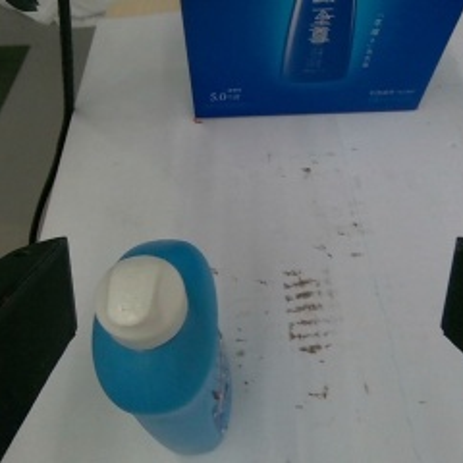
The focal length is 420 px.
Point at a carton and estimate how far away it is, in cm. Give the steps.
Position in the image: (319, 53)
Endpoints: (190, 58), (438, 58)
Size in the image = 438 - 190 = 248 px
Actual size: about 24.0 cm
Depth = focal length * actual size / size in the image = 420 * 24.0 / 248 = 40.6 cm
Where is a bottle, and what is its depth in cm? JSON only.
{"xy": [170, 384], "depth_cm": 17.0}
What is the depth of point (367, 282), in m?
0.351
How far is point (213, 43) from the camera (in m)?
0.389
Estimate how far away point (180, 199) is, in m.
0.409
